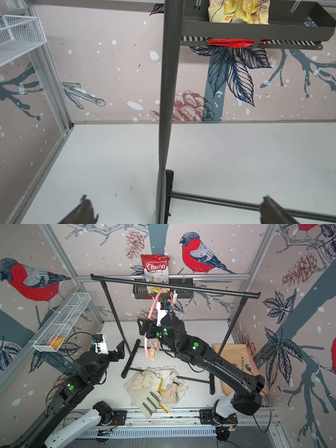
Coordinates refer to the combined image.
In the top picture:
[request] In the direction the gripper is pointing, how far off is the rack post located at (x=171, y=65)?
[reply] Around 0.090m forward.
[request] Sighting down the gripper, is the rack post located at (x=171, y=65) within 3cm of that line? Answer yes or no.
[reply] no
